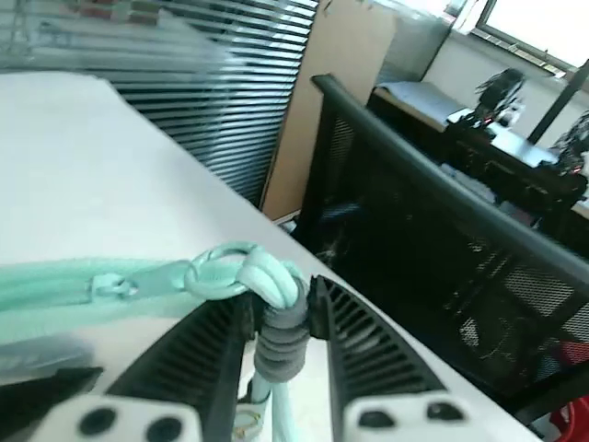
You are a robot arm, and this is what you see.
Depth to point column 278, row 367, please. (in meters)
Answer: Approximately 0.13 m.
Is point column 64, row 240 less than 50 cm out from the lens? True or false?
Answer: True.
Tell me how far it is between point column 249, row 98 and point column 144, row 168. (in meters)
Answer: Approximately 0.71 m.
